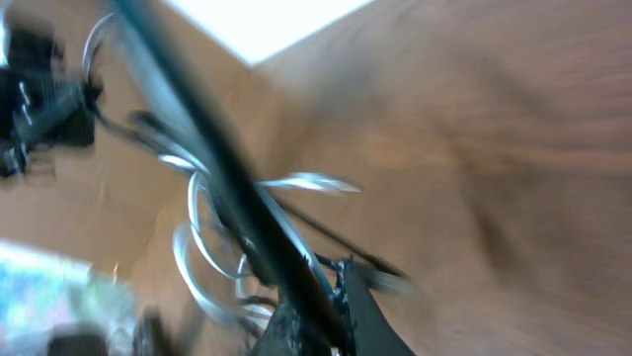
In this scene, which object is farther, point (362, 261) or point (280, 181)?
point (280, 181)

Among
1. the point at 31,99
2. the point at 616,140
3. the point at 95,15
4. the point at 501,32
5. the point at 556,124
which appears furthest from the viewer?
the point at 95,15

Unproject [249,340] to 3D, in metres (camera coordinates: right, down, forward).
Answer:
(-0.078, 0.201, 0.391)

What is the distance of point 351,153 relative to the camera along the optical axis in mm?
412

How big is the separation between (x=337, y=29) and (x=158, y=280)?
68.2cm

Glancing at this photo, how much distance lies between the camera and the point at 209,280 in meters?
0.551

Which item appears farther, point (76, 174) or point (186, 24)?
point (186, 24)

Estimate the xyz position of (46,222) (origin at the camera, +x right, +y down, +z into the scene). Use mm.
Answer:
(-713, 125, 850)

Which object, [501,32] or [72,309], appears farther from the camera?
[72,309]

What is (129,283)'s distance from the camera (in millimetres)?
923

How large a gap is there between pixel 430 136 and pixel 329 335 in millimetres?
296

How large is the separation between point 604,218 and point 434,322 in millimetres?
128

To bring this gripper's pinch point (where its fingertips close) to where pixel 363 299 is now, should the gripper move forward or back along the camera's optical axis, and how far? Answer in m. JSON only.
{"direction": "back", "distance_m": 0.022}

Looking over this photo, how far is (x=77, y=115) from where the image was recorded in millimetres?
301

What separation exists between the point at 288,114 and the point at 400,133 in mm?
312

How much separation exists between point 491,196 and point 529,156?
0.040 metres

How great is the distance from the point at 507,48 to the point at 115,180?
98.6 cm

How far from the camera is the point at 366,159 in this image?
1.260 feet

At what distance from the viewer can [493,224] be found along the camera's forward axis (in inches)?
9.36

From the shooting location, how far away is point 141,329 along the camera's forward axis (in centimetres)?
60.9

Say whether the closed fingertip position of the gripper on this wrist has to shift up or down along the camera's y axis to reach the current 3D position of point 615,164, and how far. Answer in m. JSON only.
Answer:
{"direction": "up", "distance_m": 0.042}

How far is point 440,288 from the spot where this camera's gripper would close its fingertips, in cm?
18.7

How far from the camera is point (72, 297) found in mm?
900

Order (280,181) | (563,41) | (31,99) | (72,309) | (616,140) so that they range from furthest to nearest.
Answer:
(72,309) > (280,181) > (31,99) > (563,41) > (616,140)

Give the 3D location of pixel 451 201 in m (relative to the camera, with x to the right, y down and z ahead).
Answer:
(0.118, 0.021, 0.273)

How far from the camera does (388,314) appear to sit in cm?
26.8

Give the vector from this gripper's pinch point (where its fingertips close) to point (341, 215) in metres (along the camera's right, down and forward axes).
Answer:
(0.033, 0.010, 0.277)
